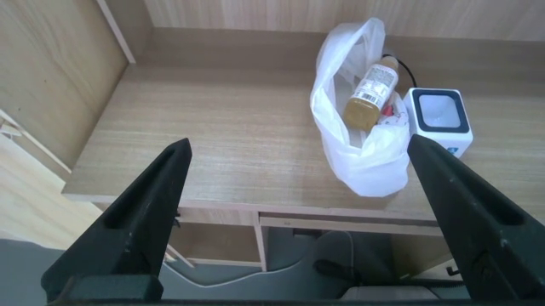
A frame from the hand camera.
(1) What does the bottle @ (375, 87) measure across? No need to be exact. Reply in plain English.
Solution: In reality, the bottle @ (375, 87) is 5 centimetres wide.
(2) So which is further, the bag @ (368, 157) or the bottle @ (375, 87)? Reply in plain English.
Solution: Of the bag @ (368, 157) and the bottle @ (375, 87), the more remote from the camera is the bottle.
